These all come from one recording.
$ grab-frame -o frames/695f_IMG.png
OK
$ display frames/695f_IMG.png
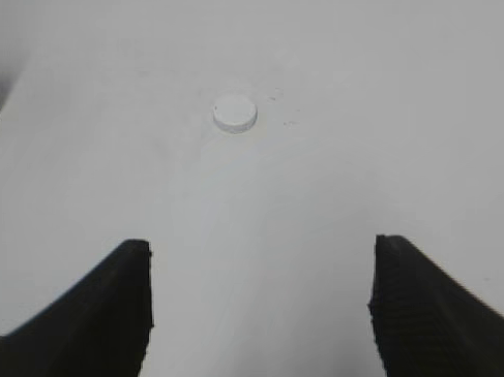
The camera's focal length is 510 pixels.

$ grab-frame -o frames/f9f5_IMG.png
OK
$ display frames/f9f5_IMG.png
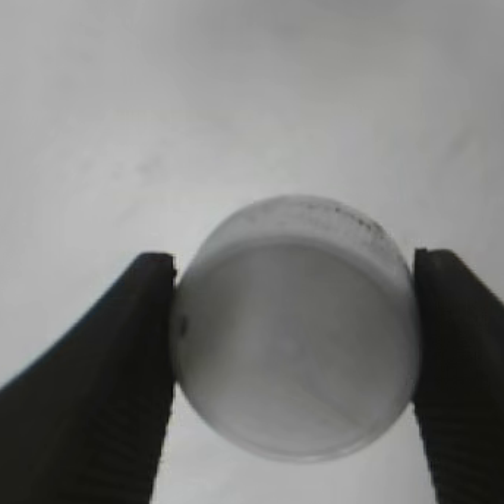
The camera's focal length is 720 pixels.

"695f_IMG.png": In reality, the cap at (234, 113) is 4.1 centimetres wide.
